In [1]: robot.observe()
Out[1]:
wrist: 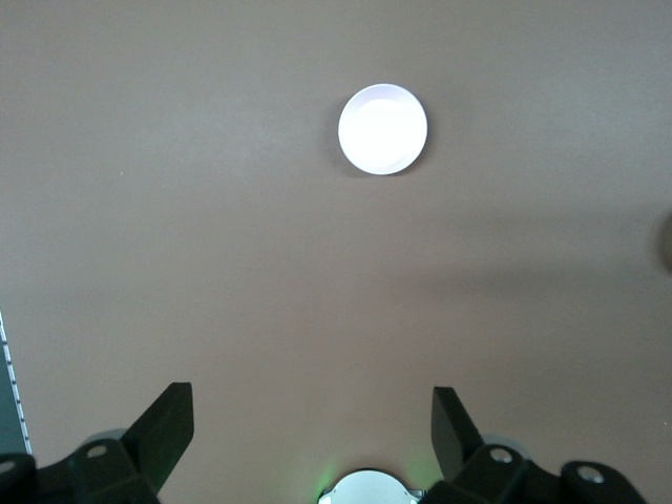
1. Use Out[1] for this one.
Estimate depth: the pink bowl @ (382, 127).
23.2 inches
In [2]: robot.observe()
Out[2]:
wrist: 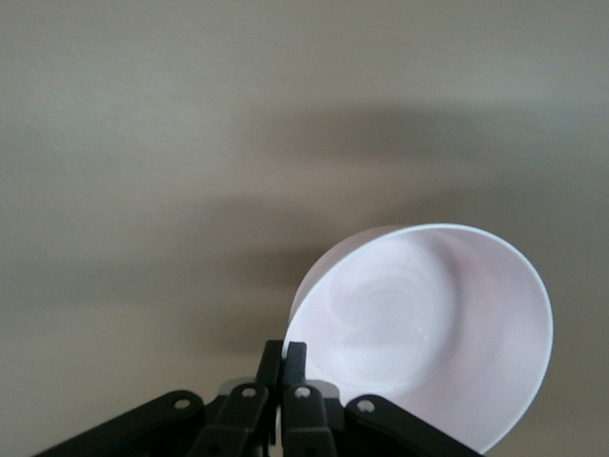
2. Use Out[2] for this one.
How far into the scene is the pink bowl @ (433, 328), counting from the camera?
7.4 inches
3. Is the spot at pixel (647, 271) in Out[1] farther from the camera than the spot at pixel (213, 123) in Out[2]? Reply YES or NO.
YES
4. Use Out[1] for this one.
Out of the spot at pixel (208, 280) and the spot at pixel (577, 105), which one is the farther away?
the spot at pixel (208, 280)
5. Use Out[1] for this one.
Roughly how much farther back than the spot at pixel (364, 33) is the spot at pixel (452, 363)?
3.4 inches
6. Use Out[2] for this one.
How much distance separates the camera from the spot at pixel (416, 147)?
10.0 inches
